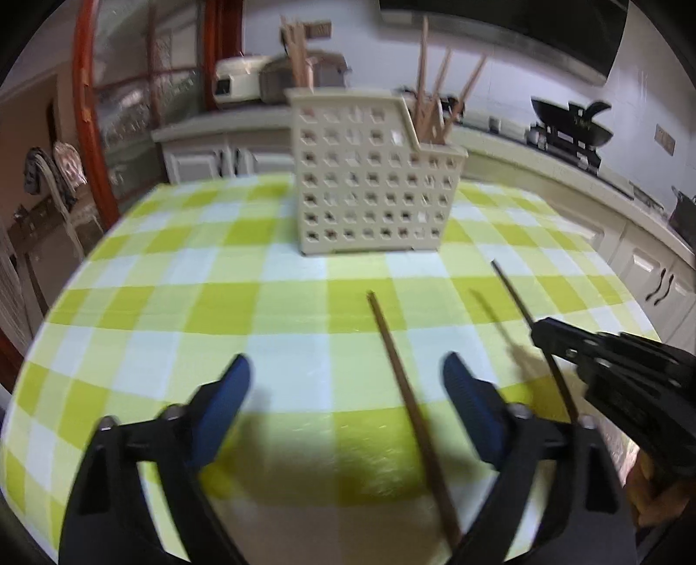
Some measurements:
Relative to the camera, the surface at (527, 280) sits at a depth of 23.9 cm.
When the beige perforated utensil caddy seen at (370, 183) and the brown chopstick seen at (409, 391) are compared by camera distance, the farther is the beige perforated utensil caddy.
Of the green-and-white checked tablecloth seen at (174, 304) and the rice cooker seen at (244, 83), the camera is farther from the rice cooker.
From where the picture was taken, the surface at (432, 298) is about 21.5 cm away.
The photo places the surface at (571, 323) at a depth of 19.4 cm.
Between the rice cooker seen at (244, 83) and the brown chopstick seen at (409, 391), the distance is 110.5 cm.
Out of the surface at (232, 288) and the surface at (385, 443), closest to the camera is the surface at (385, 443).
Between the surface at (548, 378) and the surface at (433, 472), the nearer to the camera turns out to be the surface at (433, 472).
